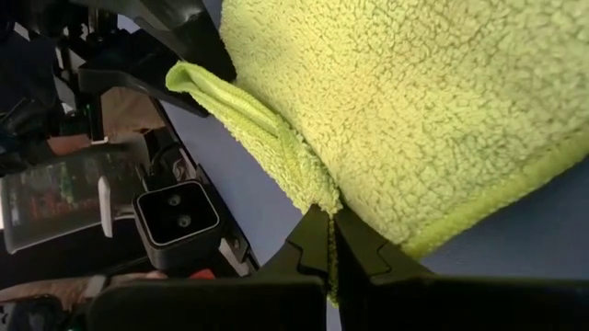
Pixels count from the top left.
The range from the camera to point 296,108 is 116mm.
Point 392,22 appears at a camera distance of 78mm.
In this image, the depth of point 265,123 is roughly 125mm.
Of the pair point 316,79 and point 145,61, the one farther out is point 145,61.
Taking depth into account, point 145,61 and point 392,22 are 146mm apart.
As far as I can tell, point 389,72 is 82mm from the camera.
The camera's distance to point 370,95 comes out to 88mm.
A string stretched from point 316,79 to point 265,123 would measure 31mm.
